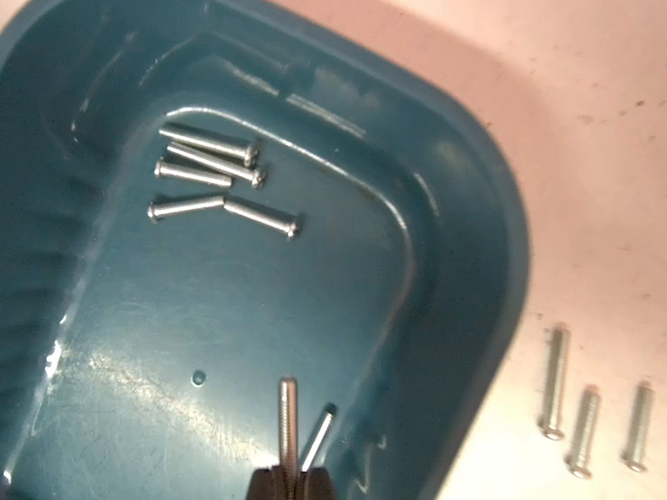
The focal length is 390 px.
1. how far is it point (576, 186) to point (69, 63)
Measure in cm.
20.1 cm.
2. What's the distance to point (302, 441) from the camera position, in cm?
17.1 cm.
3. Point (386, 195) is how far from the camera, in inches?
6.7 in.
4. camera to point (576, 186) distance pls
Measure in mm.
175 mm.
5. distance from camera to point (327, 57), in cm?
11.0 cm.
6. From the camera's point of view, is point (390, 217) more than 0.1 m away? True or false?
True.
